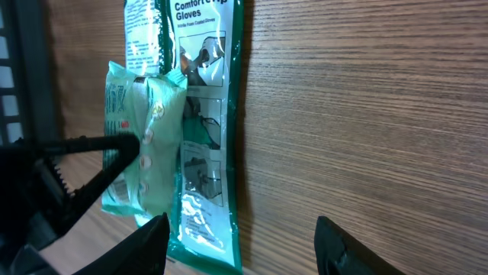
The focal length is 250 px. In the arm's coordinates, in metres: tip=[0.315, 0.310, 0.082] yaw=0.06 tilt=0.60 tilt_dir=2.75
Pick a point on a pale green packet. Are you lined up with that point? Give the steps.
Pale green packet: pixel (145, 99)
Where the gripper would land if lowered straight down: (311, 168)
Gap right in the image: about -0.122 m
Gap up in the image: about 0.044 m
Image right, in the arm's axes = (cos(yaw), sin(yaw)) = (cos(0.06), sin(0.06)) = (0.998, 0.060)
Image up, in the arm's axes = (-sin(yaw), cos(yaw)) = (-0.060, 0.998)
Move = gap right * image right + gap up * image up = -0.122 * (0.998, 0.060) + 0.044 * (-0.060, 0.998) = (-0.124, 0.037) m
New position = tip + move = (0.315, 0.310) + (-0.124, 0.037) = (0.191, 0.347) m
Length of the move = sqrt((-0.124)^2 + 0.037^2) = 0.129 m
Lined up (within 0.02 m)? 0.129 >= 0.02, so no
